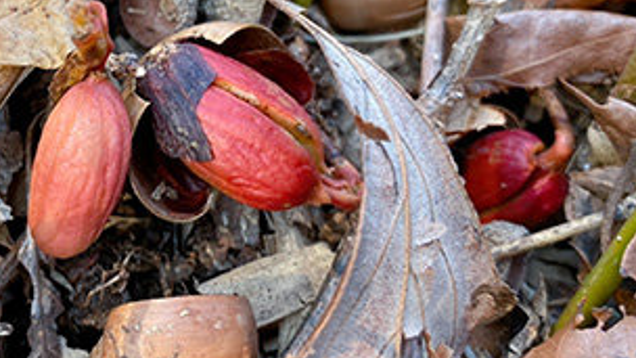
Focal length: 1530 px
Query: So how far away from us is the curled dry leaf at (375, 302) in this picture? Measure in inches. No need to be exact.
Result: 6
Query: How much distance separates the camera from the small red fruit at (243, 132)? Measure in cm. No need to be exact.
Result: 15
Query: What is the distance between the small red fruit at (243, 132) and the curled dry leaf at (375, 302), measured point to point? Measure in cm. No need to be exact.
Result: 2
